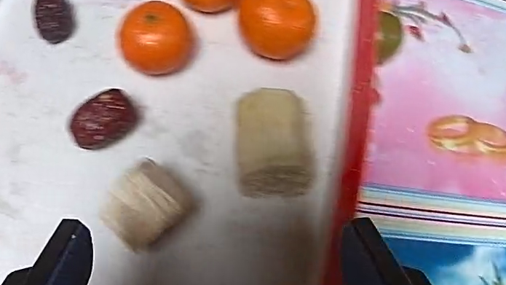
Query: If the robot exchanged the positions of the dark date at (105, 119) and the green fruit at (389, 30), would the dark date appear on the left or right of the green fruit at (389, 30)?
1. right
2. left
Result: 1
Query: Would a hand coming straight in from the left edge of the frame pass the green fruit at (389, 30)'s horizontal position before reaching the dark date's?
1. yes
2. no
Result: 2
